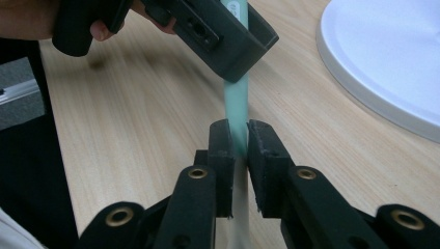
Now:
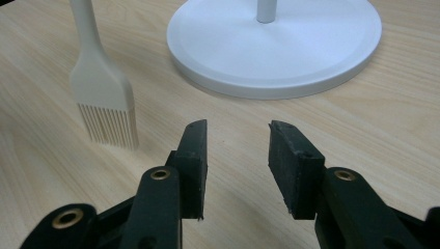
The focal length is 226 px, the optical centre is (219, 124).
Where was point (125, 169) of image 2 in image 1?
hidden
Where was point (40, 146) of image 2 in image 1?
[173, 116]
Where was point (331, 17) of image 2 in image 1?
out of view
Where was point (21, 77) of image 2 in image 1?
[152, 32]
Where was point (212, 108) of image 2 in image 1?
[376, 135]
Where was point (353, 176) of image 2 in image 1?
on the gripper
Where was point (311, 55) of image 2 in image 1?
out of view
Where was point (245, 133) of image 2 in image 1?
[425, 183]
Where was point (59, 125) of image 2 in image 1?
[193, 98]
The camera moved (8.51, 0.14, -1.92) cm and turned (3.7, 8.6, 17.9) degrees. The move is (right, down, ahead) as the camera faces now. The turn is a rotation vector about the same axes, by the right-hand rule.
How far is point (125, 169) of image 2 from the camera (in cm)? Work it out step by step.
Match in image 1: hidden, so can't triangulate
Depth ≈ 15.5 cm
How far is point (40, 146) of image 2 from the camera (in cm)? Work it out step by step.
Match in image 1: (173, 116)
Lens distortion: small
With the camera's turn undone = (173, 116) rotated by (-3.7, -8.6, -17.9) degrees = (139, 151)
Shift in x = 139 - 40 = 99 px
Pixels from centre = 139 - 219 = -80 px
Depth = (focal length × move right - pixels from centre × move ahead) / shift = (226 × 8.51 - (-80) × (-1.92)) / 99 = (1923.26 - 153.6) / 99 = 1769.66 / 99 = 17.9 cm
